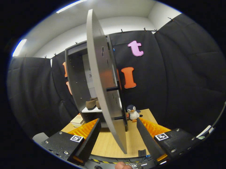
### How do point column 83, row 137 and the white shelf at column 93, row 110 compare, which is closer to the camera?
point column 83, row 137

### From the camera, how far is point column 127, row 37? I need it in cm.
79.9 cm

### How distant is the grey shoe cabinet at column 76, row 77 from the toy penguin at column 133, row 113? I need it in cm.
64.6 cm

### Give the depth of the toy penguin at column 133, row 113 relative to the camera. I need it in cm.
67.6 cm

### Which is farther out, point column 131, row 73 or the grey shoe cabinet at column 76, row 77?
point column 131, row 73

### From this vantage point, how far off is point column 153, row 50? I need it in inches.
30.5 in

